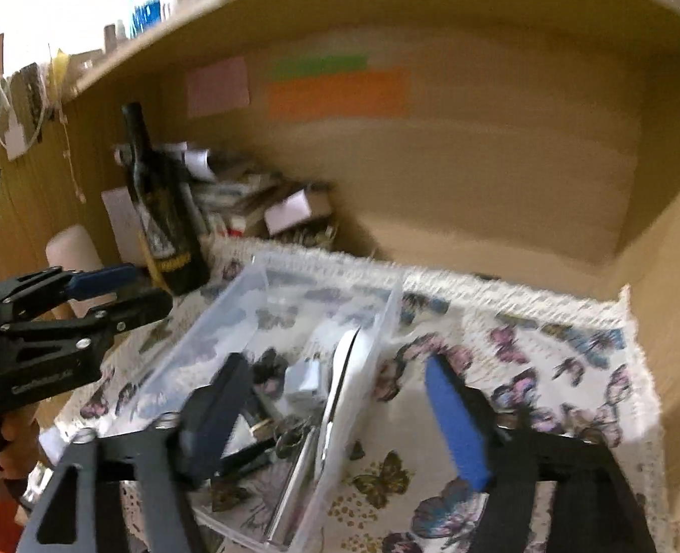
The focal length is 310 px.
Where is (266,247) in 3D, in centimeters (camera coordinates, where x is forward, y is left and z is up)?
(41.2, 9.9, 4.0)

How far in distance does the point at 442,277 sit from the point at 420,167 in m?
0.146

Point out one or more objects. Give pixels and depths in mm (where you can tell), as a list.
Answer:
- clear plastic box (385, 312)
- butterfly-print cloth (545, 352): 269 mm

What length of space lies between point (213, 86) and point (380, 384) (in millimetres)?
504

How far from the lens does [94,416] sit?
23.5 cm

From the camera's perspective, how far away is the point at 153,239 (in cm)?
36.9

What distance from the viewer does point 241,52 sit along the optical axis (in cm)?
36.4

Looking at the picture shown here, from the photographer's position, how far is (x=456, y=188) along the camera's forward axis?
0.374 m

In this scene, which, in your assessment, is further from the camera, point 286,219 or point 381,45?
point 286,219

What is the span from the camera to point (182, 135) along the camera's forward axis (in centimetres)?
49.2

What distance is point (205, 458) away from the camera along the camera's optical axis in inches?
2.58

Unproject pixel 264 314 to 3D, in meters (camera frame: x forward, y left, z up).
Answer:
(0.364, 0.091, -0.045)

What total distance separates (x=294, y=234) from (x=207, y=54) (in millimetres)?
301

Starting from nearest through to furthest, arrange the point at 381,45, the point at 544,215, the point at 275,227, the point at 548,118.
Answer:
the point at 548,118, the point at 381,45, the point at 544,215, the point at 275,227

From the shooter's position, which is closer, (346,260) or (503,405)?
(503,405)

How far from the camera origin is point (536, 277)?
1.251 feet

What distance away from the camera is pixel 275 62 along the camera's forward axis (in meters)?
0.361

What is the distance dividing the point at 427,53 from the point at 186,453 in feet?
1.345
